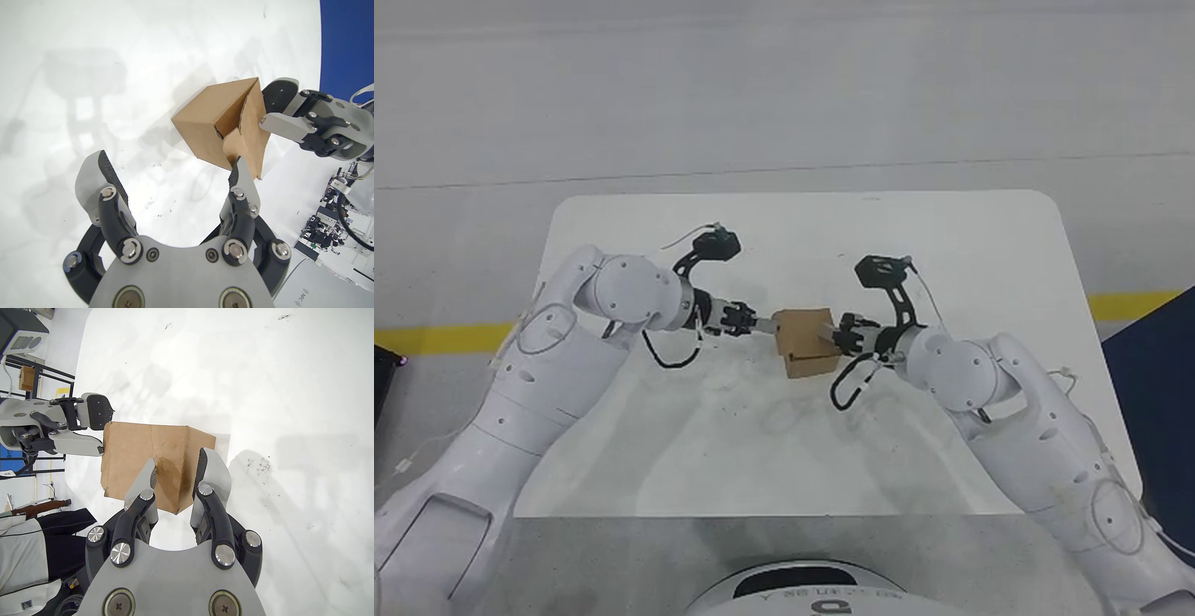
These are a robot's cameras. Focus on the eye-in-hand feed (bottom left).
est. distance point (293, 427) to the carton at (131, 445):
166 mm
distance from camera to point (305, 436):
129 mm
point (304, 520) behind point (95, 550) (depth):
66 mm
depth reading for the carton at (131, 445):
134 mm
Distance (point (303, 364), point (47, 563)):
1072 mm
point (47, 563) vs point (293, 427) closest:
point (293, 427)
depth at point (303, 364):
127 mm
